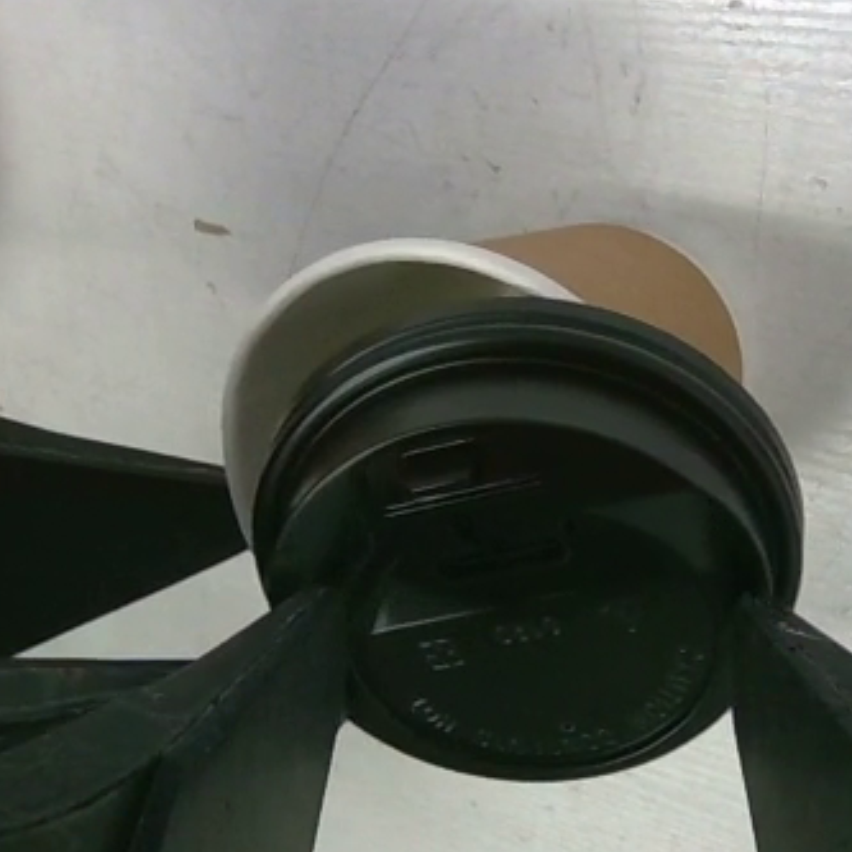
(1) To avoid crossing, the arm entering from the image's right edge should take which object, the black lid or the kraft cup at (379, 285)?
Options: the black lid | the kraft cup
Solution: the black lid
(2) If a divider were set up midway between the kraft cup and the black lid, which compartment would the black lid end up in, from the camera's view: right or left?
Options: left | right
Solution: right
